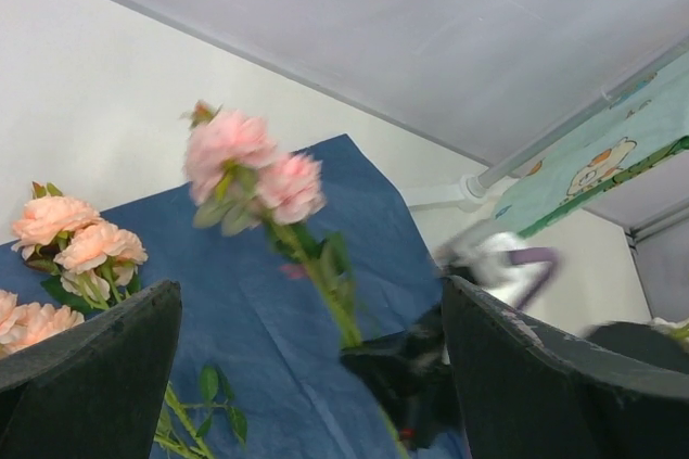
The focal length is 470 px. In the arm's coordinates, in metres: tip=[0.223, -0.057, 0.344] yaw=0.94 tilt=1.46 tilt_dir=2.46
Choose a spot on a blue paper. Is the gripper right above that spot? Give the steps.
Blue paper: pixel (258, 329)
Going straight down, the gripper lands at: (154, 441)
Offset right in the image ~ 0.087 m
Offset up in the image ~ 0.116 m
Image right, in the arm's axes = (cos(yaw), sin(yaw)) = (cos(0.94), sin(0.94)) = (0.590, 0.808)
Image up, in the arm's axes = (-sin(yaw), cos(yaw)) = (-0.808, 0.590)
Move = offset right * image right + offset up * image up = 0.087 * (0.590, 0.808) + 0.116 * (-0.808, 0.590) = (-0.042, 0.139) m
Goal = tip + move = (0.223, -0.057) + (-0.042, 0.139) = (0.181, 0.082) m
Distance to move = sqrt((-0.042)**2 + 0.139**2) = 0.145 m
Lined up (within 0.02 m)? 0.145 >= 0.02, so no
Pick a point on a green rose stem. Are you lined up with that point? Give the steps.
Green rose stem: pixel (344, 318)
Going straight down, the gripper lands at: (154, 441)
Offset right in the image ~ 0.114 m
Offset up in the image ~ 0.080 m
Image right, in the arm's axes = (cos(yaw), sin(yaw)) = (cos(0.94), sin(0.94)) = (0.590, 0.808)
Image up, in the arm's axes = (-sin(yaw), cos(yaw)) = (-0.808, 0.590)
Move = offset right * image right + offset up * image up = 0.114 * (0.590, 0.808) + 0.080 * (-0.808, 0.590) = (0.003, 0.139) m
Goal = tip + move = (0.223, -0.057) + (0.003, 0.139) = (0.226, 0.082) m
Distance to move = sqrt(0.003**2 + 0.139**2) = 0.139 m
Lined up (within 0.02 m)? 0.139 >= 0.02, so no
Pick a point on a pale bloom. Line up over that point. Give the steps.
Pale bloom: pixel (290, 193)
Going straight down, the gripper lands at: (154, 441)
Offset right in the image ~ 0.047 m
Offset up in the image ~ 0.152 m
Image right, in the arm's axes = (cos(yaw), sin(yaw)) = (cos(0.94), sin(0.94)) = (0.590, 0.808)
Image up, in the arm's axes = (-sin(yaw), cos(yaw)) = (-0.808, 0.590)
Move = offset right * image right + offset up * image up = 0.047 * (0.590, 0.808) + 0.152 * (-0.808, 0.590) = (-0.095, 0.128) m
Goal = tip + move = (0.223, -0.057) + (-0.095, 0.128) = (0.128, 0.071) m
Distance to move = sqrt((-0.095)**2 + 0.128**2) = 0.159 m
Already lined up (within 0.02 m)? 0.159 >= 0.02, so no
